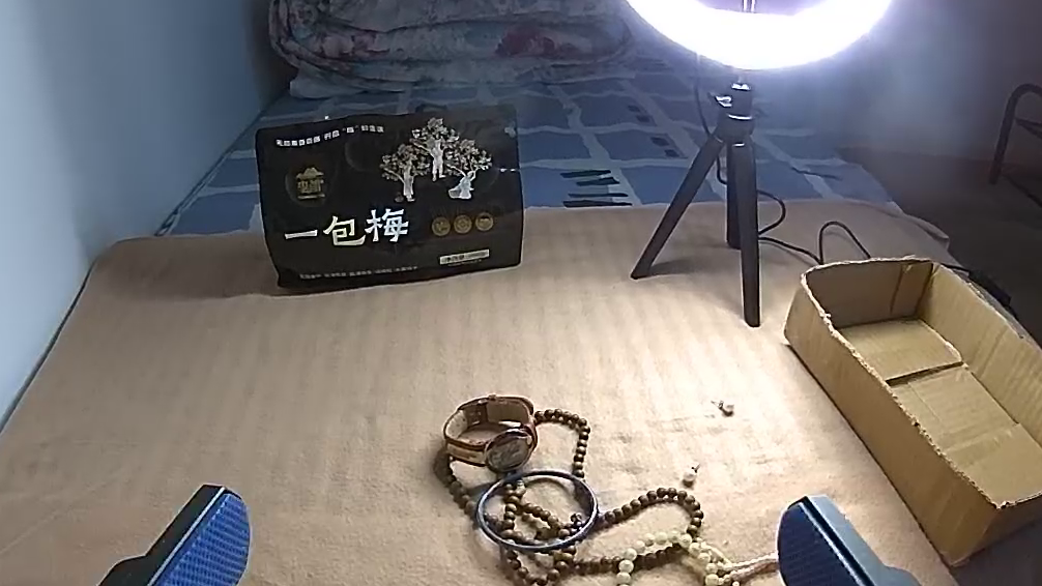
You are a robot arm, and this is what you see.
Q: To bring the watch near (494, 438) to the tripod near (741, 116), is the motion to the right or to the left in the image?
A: right
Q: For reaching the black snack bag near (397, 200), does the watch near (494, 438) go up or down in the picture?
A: up
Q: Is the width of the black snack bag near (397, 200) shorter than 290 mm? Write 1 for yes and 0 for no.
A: 1
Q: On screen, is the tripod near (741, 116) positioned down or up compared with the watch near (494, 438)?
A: up
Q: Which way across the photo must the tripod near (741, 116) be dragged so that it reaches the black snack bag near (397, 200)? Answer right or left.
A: left
